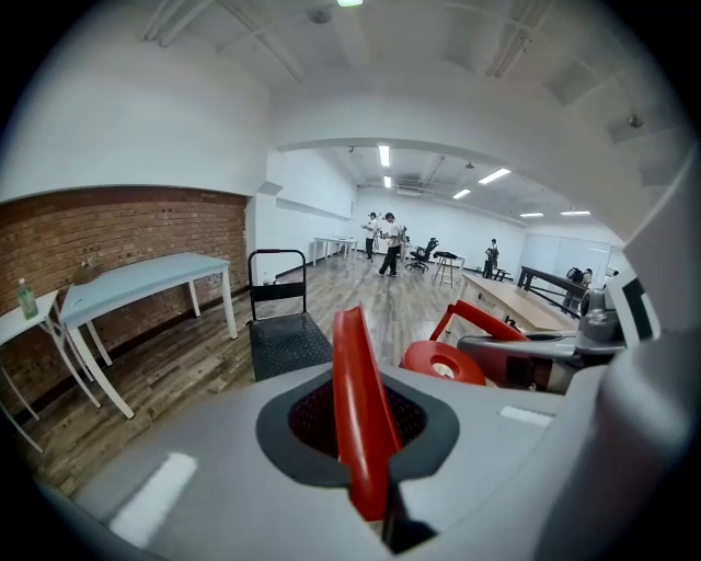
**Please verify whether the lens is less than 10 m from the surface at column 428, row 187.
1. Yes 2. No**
1. Yes

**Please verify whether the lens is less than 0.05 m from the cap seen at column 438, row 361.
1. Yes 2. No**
2. No

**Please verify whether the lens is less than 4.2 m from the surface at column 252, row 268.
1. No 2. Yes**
2. Yes

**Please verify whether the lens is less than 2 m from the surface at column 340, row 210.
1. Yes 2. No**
2. No

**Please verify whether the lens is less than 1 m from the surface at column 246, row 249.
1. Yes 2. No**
2. No

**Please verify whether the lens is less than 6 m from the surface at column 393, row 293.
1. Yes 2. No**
1. Yes

